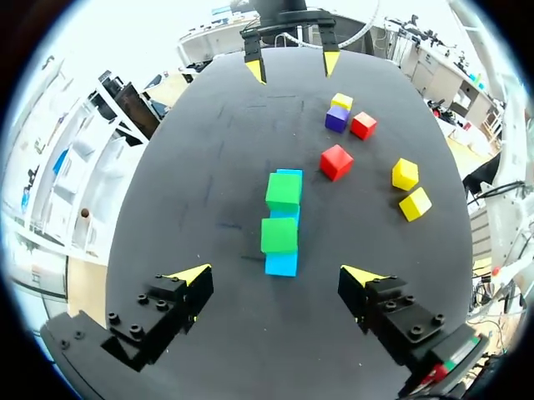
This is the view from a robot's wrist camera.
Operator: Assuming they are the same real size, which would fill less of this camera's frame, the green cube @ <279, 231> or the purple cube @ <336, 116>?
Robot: the purple cube
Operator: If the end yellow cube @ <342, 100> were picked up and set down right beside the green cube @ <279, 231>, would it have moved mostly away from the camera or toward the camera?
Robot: toward the camera
